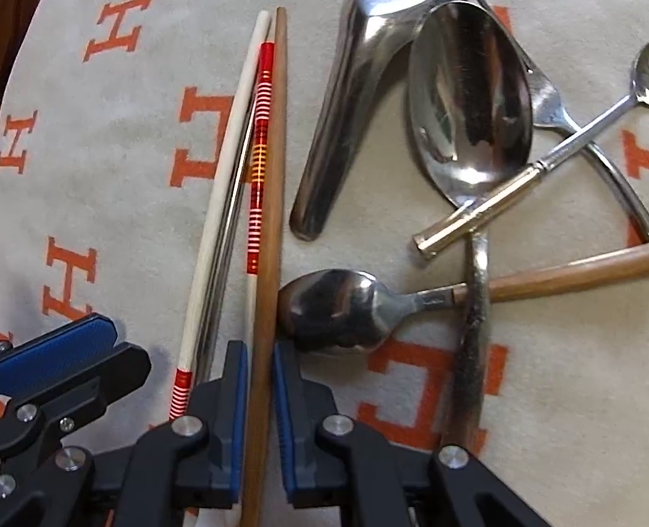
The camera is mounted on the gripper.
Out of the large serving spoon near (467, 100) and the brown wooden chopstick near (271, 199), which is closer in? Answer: The large serving spoon.
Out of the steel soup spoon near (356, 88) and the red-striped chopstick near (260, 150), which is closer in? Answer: The steel soup spoon.
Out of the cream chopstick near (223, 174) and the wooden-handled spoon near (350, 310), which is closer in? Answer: The wooden-handled spoon.
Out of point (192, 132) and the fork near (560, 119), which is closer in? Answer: The fork near (560, 119).
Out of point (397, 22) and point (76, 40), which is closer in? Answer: Point (397, 22).
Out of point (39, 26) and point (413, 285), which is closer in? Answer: Point (413, 285).
